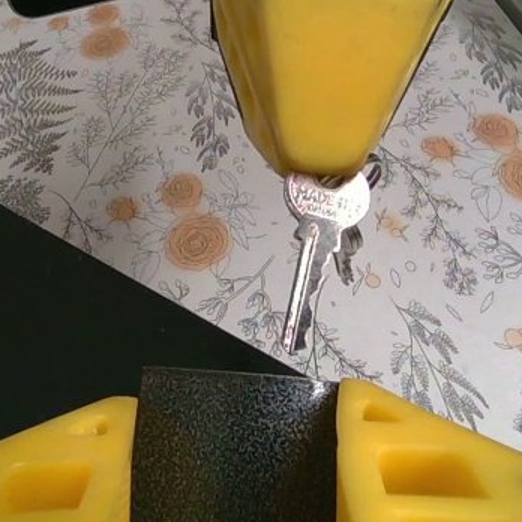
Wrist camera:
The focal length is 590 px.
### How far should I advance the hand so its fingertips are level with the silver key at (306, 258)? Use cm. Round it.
It's 2 cm.

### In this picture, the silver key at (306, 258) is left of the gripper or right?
My answer: right.

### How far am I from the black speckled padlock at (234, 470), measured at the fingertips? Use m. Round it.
Looks like 0.01 m.

